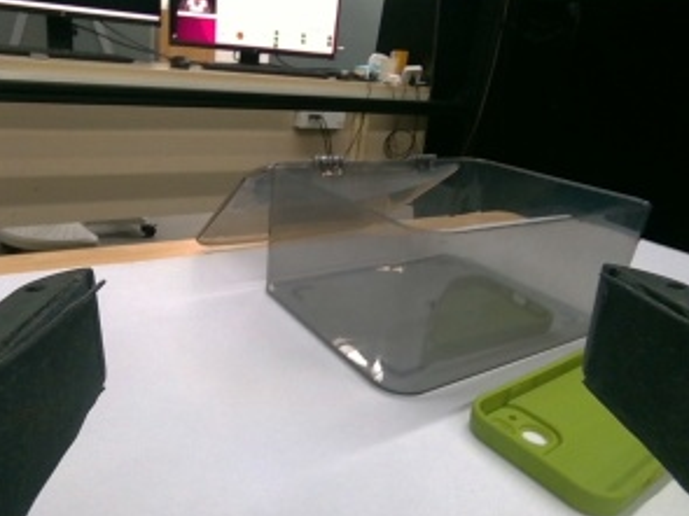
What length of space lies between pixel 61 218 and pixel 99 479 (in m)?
1.32

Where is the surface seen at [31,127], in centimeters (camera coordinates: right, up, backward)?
(-78.6, 32.9, -119.0)

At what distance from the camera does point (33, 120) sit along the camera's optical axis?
1187 millimetres

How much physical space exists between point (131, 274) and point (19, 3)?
1480 millimetres

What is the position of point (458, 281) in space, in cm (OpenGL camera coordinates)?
(5.9, -1.2, -27.3)

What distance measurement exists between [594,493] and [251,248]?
1.106 feet

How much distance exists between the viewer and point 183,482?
209 millimetres

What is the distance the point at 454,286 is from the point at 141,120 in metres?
1.29

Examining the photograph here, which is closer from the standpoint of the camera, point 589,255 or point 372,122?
point 589,255

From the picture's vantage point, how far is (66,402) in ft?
0.24

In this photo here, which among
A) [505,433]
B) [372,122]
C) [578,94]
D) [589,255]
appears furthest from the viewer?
[372,122]

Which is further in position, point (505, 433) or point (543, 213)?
point (543, 213)

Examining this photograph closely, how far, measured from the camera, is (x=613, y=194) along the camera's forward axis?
395 millimetres

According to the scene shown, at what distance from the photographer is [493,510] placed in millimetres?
223

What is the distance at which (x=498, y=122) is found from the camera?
1.58 m

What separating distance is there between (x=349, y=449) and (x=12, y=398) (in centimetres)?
20.3

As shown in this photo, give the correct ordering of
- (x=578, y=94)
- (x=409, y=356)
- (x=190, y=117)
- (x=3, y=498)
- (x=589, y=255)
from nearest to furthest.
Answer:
1. (x=3, y=498)
2. (x=409, y=356)
3. (x=589, y=255)
4. (x=190, y=117)
5. (x=578, y=94)

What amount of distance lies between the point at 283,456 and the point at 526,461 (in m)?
0.11

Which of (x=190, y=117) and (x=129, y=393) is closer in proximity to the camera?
(x=129, y=393)

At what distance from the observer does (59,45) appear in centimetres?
154.6

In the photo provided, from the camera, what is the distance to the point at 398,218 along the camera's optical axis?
0.47m

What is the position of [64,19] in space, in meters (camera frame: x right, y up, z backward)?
(-0.901, 0.767, -1.528)

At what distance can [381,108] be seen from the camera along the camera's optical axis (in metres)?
1.39
